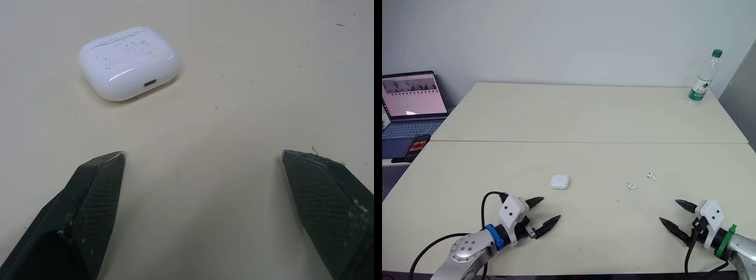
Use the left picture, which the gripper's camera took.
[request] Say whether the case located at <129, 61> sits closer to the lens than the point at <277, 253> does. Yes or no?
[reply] no
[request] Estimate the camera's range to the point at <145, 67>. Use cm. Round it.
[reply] About 12 cm.
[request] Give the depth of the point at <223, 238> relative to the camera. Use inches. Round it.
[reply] 3 in or so.
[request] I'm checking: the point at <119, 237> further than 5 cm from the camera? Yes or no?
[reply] yes
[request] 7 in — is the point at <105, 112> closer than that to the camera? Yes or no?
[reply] yes
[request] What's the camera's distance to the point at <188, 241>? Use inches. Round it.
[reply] Maybe 3 in.
